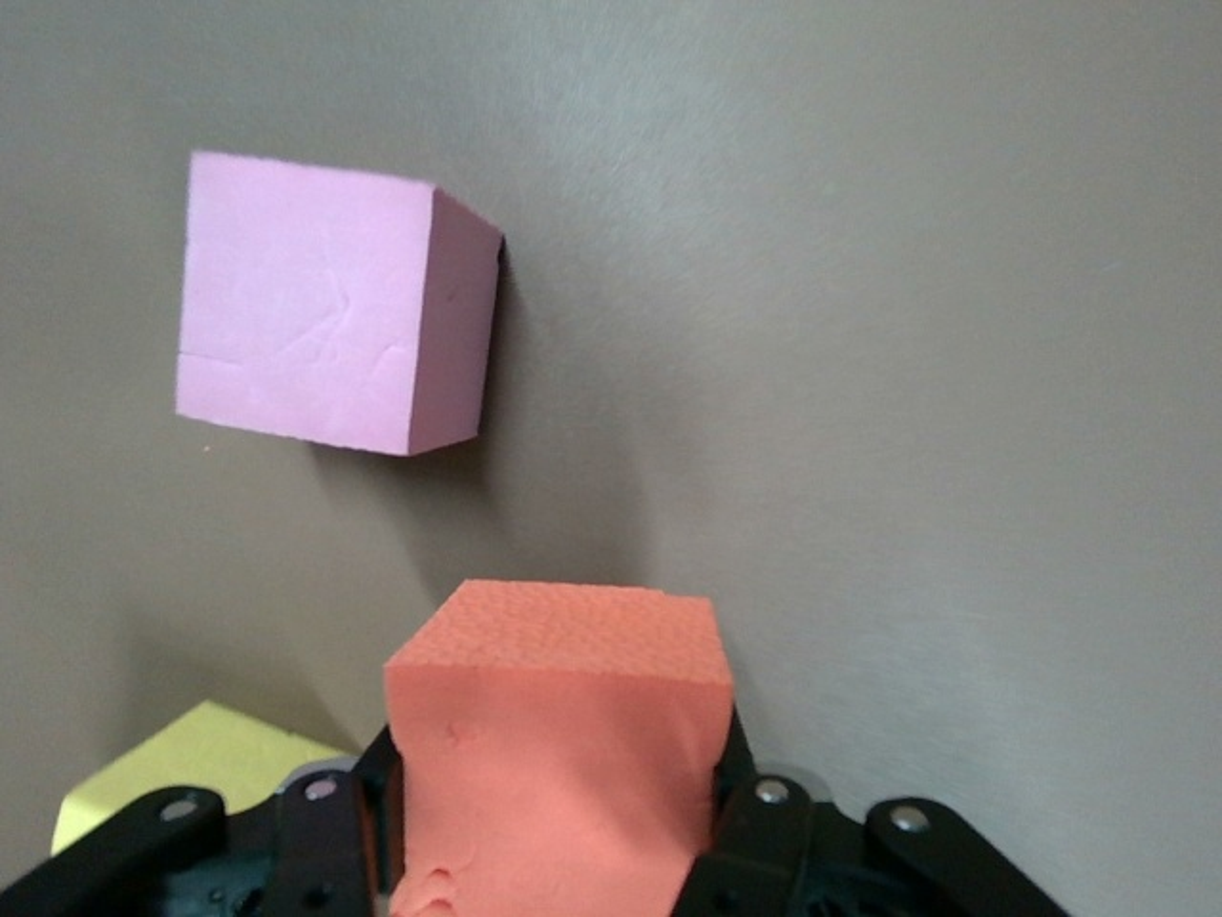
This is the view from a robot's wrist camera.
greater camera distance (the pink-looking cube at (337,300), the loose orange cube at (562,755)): pink-looking cube
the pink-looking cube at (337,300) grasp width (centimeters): 8
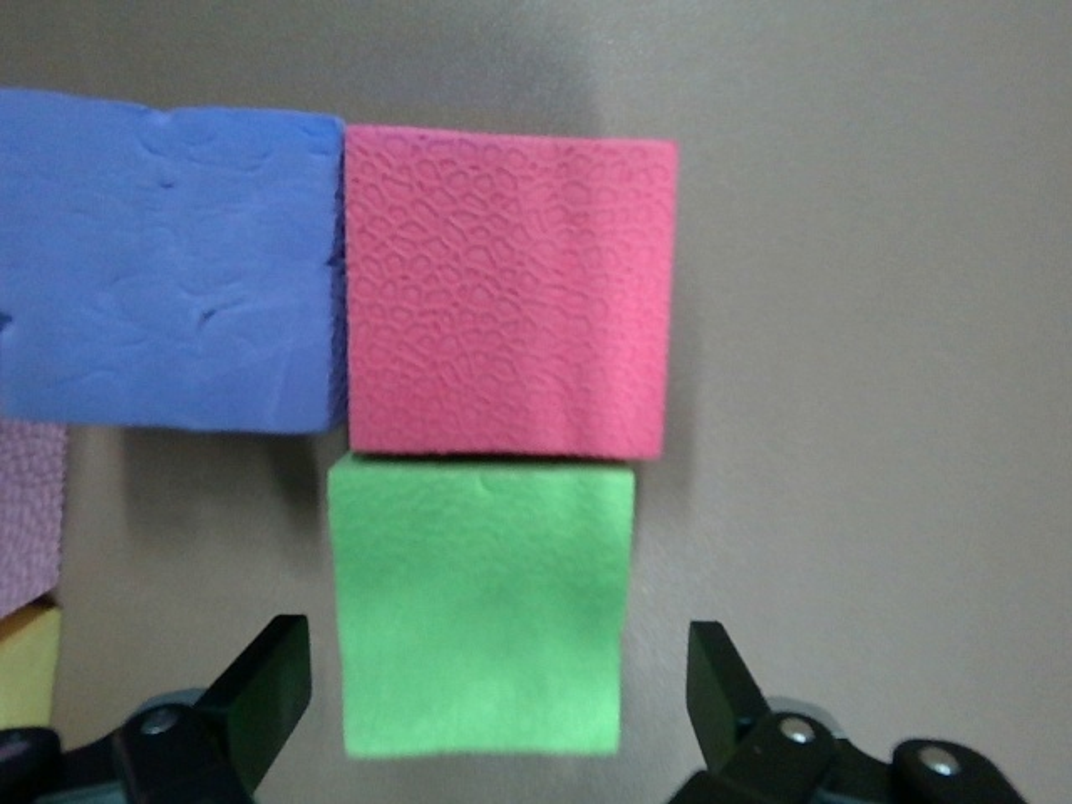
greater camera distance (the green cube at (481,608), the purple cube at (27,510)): purple cube
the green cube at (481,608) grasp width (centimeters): 6
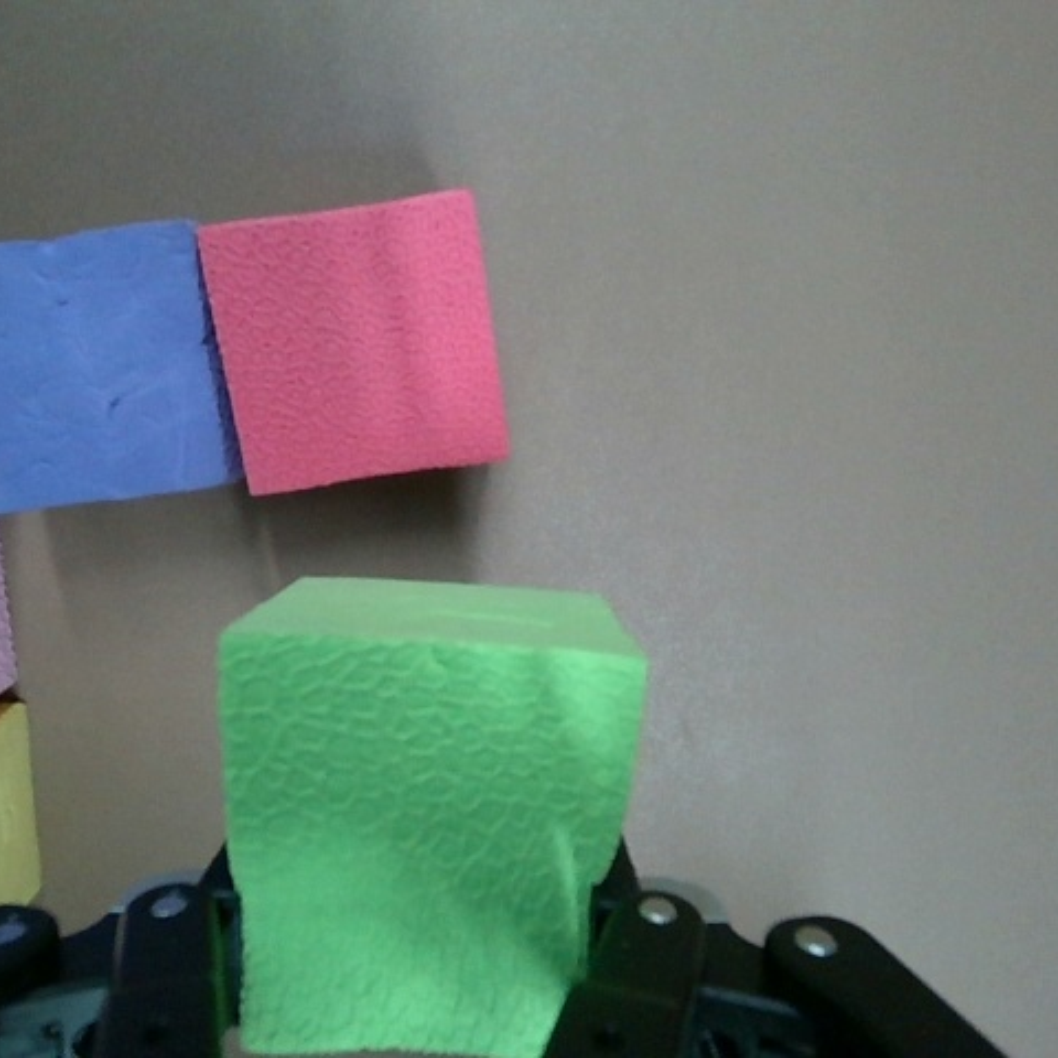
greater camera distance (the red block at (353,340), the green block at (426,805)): red block
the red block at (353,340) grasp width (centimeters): 6
